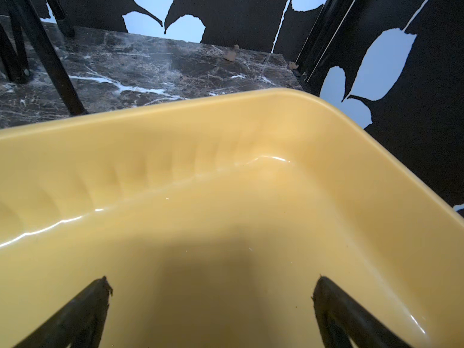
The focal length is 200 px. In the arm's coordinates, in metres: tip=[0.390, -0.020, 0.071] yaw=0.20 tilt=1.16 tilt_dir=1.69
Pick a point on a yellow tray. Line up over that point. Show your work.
Yellow tray: pixel (211, 200)
Where the gripper would land: (193, 308)
Gap right in the image ≈ 0.011 m
Gap up in the image ≈ 0.074 m
Image right, in the arm's axes = (cos(yaw), sin(yaw)) = (cos(0.20), sin(0.20)) = (0.980, 0.199)
Image up, in the arm's axes = (-sin(yaw), cos(yaw)) = (-0.199, 0.980)
Move = gap right × image right + gap up × image up = 0.011 × (0.980, 0.199) + 0.074 × (-0.199, 0.980) = (-0.004, 0.075) m
Goal = tip + move = (0.390, -0.020) + (-0.004, 0.075) = (0.386, 0.055) m
Distance to move = √((-0.004)² + 0.075²) = 0.075 m
Lined up before the move (within 0.02 m)? 0.075 ≥ 0.02, so no
